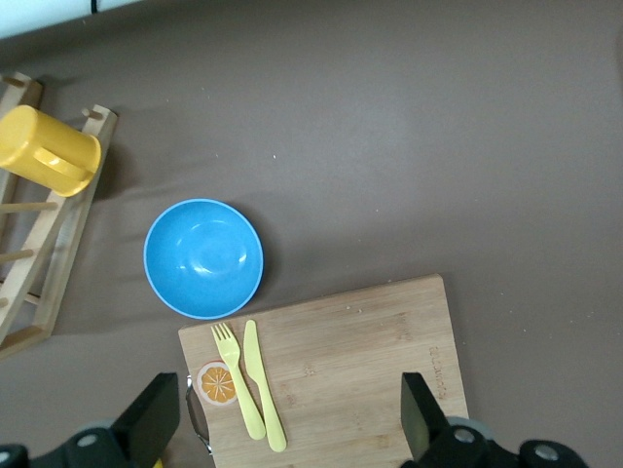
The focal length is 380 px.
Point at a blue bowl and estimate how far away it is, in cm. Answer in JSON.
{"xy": [201, 253], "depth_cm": 45.5}
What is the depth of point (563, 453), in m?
0.09
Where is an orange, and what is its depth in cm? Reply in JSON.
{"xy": [215, 384], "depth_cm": 46.9}
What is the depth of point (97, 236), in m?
0.48
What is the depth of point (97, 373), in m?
0.50
